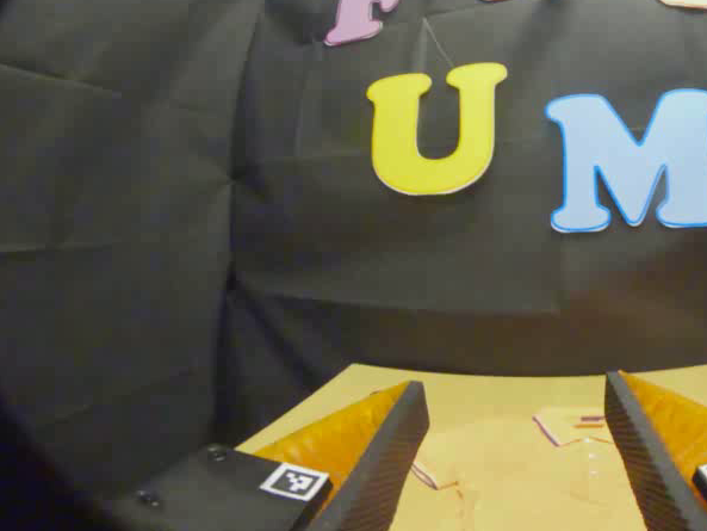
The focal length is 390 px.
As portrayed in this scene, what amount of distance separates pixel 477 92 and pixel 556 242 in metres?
0.47

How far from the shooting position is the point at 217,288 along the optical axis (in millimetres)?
1176

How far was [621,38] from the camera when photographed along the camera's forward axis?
0.59 m

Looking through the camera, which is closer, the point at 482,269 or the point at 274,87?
the point at 482,269

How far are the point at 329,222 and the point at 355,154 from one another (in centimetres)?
21.5

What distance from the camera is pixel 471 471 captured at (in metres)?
0.51

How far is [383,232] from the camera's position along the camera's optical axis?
0.95 m

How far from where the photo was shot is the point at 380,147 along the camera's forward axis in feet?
3.11

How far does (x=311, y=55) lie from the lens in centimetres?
108.9

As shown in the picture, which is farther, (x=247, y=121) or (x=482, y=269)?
(x=247, y=121)

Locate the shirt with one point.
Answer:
(525, 526)

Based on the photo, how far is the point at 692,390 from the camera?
500 mm

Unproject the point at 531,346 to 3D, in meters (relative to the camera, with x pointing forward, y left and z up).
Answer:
(0.792, -0.389, -0.223)

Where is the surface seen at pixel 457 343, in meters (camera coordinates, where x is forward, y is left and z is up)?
(0.883, -0.238, -0.215)

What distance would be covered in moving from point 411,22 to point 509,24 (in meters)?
0.30

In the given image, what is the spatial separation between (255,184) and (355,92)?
444 mm

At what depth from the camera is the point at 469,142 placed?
2.735 feet
